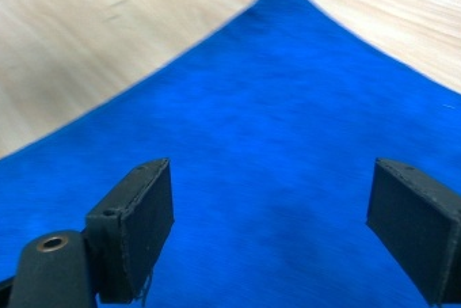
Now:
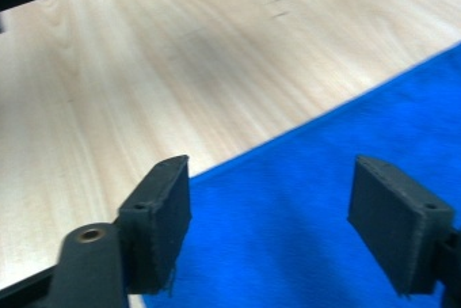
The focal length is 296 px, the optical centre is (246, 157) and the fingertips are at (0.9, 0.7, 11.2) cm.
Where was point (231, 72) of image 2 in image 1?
[64, 71]
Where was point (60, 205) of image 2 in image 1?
out of view
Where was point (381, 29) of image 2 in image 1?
[194, 17]
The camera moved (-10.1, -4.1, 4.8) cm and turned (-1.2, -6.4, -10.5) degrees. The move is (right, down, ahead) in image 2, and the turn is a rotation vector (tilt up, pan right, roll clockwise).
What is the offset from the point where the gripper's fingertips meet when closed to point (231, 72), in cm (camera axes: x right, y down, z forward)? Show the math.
Match in image 1: (64, 71)
Lens distortion: small
Without the rotation = (64, 71) rotated by (1.2, 6.4, 10.5) degrees = (123, 42)
Parallax in x = 123 − 231 = -108 px
Pixels from centre = 123 − 246 = -123 px
Depth = (focal length × move right − pixels from centre × move ahead) ÷ parallax = (296 × (-10.1) − (-123) × 4.8) ÷ (-108) = (-2989.6 − (-590.4)) ÷ (-108) = -2399.2 ÷ (-108) = 22.2 cm
Right of the camera = (x − centre x) × depth ÷ focal length = (231 − 246) × 22.2 ÷ 296 = -1.1 cm
Down from the camera = (y − centre y) × depth ÷ focal length = (72 − 157) × 22.2 ÷ 296 = -6.4 cm
Offset = (right, down, depth) − fingertips = (-1.1, -6.4, 22.2) − (0.9, 0.7, 11.2) = (-2.0, -7.1, 11.0) cm
Would the fingertips close on that exact spot? no
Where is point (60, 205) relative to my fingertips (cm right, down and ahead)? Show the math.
Match in image 1: out of view, so can't triangulate
Estimated depth ≈ 17.1 cm
Right of the camera ≈ -10.9 cm
Down from the camera ≈ 2.8 cm
Offset = (right, down, depth) − fingertips = (-10.9, 2.8, 17.1) − (0.9, 0.7, 11.2) = (-11.8, 2.1, 5.9) cm
Would the fingertips close on that exact spot? no
